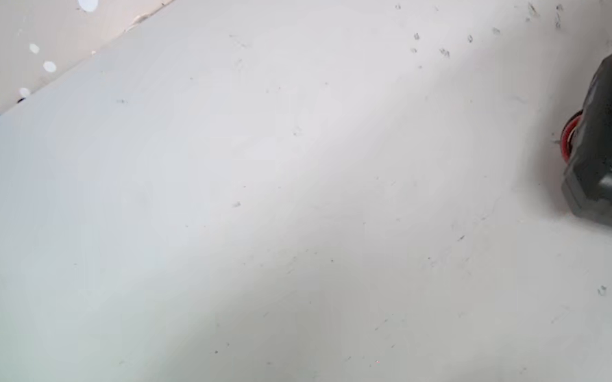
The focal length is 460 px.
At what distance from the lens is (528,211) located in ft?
0.673

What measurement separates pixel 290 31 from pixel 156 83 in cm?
10.2

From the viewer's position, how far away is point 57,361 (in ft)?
0.808

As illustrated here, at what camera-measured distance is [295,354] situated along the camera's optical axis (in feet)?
0.670

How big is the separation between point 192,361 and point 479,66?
8.49 inches

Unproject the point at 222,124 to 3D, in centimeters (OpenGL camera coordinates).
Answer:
(-5.0, 3.7, -31.1)

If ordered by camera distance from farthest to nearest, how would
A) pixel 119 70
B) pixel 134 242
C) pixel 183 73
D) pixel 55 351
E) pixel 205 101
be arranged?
1. pixel 119 70
2. pixel 183 73
3. pixel 205 101
4. pixel 134 242
5. pixel 55 351

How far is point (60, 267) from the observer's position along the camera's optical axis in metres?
0.284

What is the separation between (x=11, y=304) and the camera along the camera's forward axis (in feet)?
0.919

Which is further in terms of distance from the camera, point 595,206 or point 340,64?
point 340,64

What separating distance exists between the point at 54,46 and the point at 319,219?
321 millimetres

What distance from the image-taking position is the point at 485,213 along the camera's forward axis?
212 mm

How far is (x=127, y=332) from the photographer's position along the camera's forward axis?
0.242m

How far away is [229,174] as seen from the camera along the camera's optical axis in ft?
0.927

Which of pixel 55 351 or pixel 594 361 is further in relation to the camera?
pixel 55 351

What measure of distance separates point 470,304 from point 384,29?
0.627 feet

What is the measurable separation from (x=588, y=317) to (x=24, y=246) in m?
0.313

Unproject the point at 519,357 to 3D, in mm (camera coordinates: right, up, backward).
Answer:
(86, -63, -170)

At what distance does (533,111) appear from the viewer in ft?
0.776

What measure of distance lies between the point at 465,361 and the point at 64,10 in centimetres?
42.2

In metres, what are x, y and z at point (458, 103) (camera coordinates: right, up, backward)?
(0.087, 0.045, -0.257)

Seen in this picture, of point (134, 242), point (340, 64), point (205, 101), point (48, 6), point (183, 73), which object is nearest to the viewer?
point (134, 242)

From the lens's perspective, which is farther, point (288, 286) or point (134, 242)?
point (134, 242)
